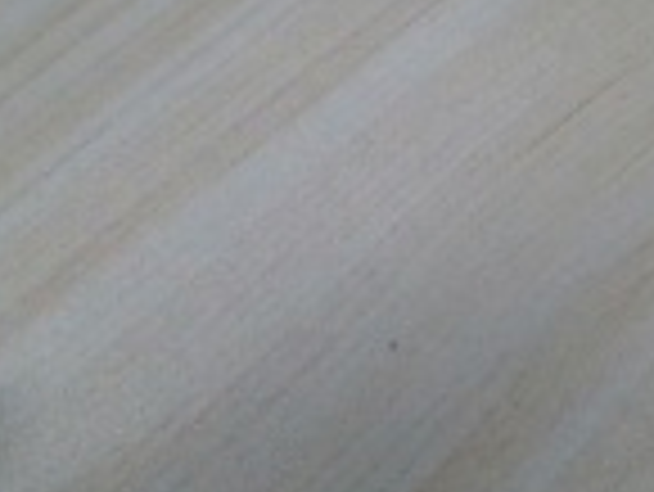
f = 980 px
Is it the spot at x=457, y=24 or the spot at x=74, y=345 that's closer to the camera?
the spot at x=74, y=345

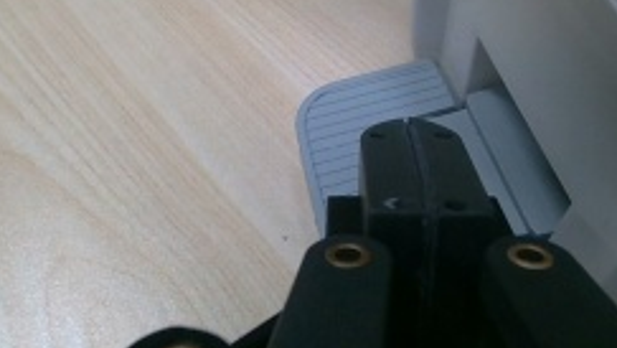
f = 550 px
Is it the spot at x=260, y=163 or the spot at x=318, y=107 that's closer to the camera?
the spot at x=318, y=107

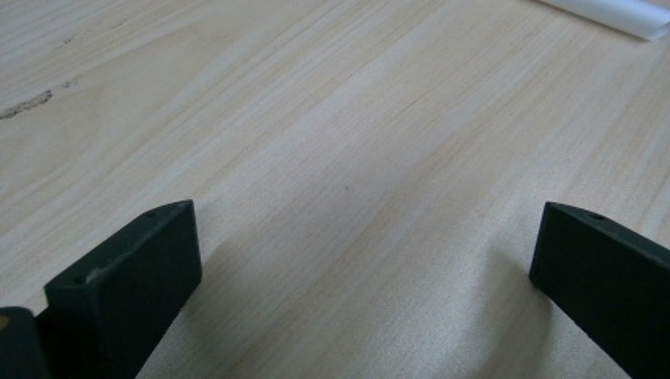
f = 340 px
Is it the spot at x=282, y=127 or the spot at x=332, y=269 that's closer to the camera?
the spot at x=332, y=269

